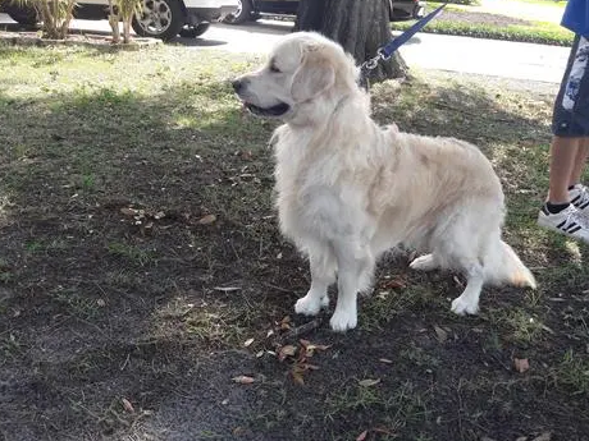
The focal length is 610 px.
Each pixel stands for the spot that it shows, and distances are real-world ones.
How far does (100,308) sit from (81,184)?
1531 mm

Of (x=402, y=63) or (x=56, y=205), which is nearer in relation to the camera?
(x=56, y=205)

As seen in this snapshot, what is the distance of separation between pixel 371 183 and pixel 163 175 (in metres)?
2.23

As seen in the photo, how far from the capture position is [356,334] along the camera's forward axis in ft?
10.2

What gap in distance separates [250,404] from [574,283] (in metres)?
2.15

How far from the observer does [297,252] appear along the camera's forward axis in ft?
12.5

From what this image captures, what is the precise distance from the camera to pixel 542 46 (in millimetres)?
16399

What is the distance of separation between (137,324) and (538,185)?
3.47 meters

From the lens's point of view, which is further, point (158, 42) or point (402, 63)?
point (158, 42)

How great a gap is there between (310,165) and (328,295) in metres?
0.91

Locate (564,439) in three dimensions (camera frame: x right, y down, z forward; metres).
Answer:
(1.10, 0.89, 2.49)

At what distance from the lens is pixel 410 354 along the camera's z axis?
9.67 feet

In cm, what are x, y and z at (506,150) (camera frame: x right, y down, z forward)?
(199, -66, 568)

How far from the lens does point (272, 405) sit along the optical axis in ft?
8.58

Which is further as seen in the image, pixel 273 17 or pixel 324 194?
pixel 273 17

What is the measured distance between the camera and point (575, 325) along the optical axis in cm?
326

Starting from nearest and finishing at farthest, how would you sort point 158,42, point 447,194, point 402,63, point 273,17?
1. point 447,194
2. point 402,63
3. point 158,42
4. point 273,17

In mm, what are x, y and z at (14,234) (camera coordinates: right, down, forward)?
(-1671, 82, 3749)

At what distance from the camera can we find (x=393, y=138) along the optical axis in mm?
3082

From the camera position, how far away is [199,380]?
2751 millimetres

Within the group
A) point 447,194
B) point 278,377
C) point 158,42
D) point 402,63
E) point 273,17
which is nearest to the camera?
point 278,377

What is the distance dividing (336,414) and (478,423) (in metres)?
0.59

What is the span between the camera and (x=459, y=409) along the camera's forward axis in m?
2.62
